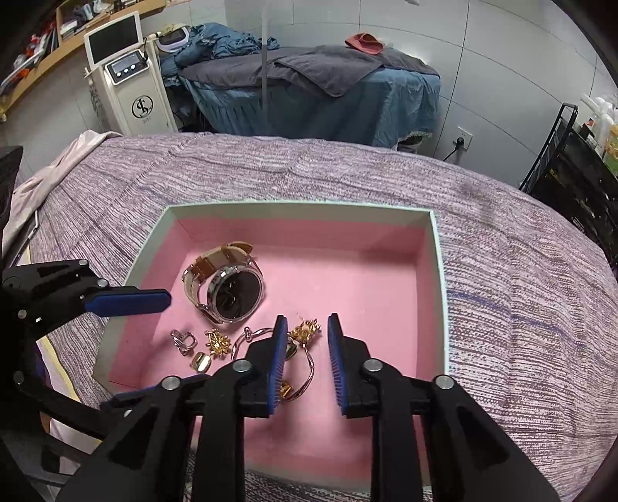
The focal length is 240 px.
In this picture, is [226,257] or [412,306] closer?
[412,306]

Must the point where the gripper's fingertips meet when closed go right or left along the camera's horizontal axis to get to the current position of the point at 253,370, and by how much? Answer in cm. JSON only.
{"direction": "left", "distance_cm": 2.1}

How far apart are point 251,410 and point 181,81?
1.872 m

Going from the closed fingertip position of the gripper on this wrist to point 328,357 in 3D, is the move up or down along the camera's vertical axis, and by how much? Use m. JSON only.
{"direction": "down", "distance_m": 0.024}

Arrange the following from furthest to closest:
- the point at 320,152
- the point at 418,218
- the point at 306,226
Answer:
the point at 320,152
the point at 306,226
the point at 418,218

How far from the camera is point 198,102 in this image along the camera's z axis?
1.104 meters

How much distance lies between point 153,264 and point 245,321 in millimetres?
86

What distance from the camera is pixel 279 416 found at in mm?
119

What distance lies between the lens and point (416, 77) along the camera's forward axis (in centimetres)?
54.2

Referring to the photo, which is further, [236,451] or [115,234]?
[115,234]

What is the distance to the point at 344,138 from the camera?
0.677m

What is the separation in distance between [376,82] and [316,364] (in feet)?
2.232

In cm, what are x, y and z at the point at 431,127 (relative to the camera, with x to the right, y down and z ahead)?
(48.6, -52.5, 74.1)

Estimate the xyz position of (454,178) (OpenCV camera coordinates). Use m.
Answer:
(0.159, -0.089, 0.213)

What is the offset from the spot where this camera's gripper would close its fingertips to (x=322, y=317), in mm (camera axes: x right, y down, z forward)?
(8, 1, 23)

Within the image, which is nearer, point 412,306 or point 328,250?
point 412,306

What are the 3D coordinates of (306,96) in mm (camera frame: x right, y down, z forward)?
(-7, -477, 571)

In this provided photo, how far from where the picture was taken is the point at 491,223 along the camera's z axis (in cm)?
17.1

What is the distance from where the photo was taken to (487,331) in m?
0.122

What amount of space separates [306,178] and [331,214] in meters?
0.106

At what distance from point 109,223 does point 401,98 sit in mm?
773

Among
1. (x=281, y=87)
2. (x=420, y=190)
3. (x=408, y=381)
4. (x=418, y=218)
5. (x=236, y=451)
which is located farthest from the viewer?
(x=281, y=87)

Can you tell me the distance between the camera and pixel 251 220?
165 mm

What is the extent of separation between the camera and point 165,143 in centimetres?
34.3

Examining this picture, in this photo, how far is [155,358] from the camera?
145 mm

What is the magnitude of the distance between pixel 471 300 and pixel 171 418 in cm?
17.8

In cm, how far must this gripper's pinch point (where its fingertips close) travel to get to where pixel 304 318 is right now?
2.5
